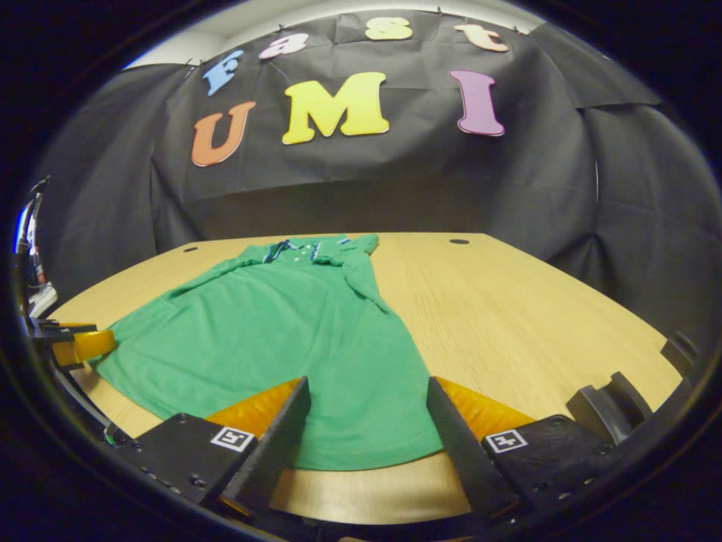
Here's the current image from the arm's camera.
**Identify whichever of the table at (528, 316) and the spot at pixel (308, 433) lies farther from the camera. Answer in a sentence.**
I think the table at (528, 316).

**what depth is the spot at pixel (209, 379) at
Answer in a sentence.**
It's about 0.161 metres away.

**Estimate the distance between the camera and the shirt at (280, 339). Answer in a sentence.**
The camera is 0.234 metres from the shirt at (280, 339).

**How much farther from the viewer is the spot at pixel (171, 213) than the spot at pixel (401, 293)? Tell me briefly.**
Around 0.460 metres deeper.

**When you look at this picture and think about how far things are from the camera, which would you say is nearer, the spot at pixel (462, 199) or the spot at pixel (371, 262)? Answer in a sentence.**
That's the spot at pixel (371, 262).

